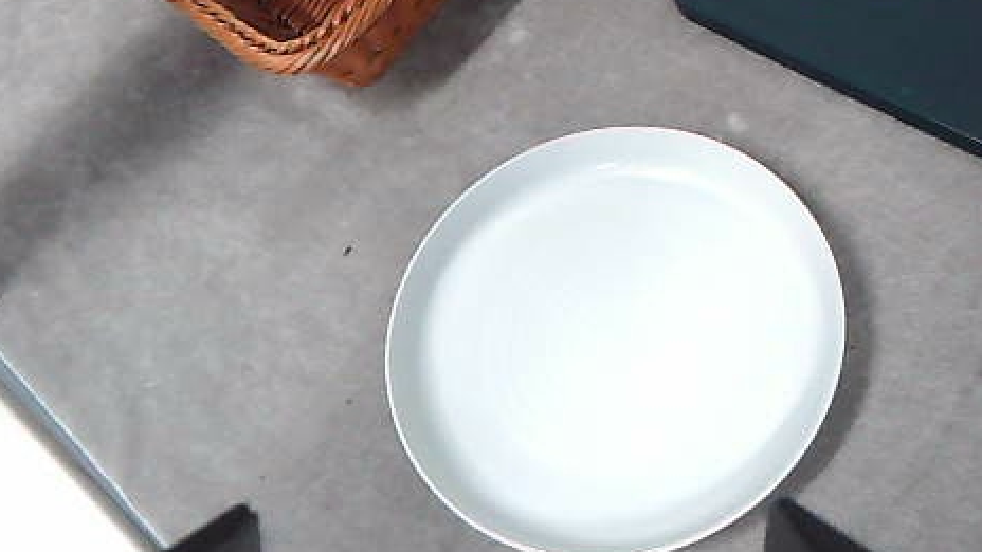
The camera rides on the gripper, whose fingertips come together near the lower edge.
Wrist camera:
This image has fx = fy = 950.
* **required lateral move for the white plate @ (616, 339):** Right
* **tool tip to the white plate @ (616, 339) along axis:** 254 mm
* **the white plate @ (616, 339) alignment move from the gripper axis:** Right 43 mm, then down 83 mm
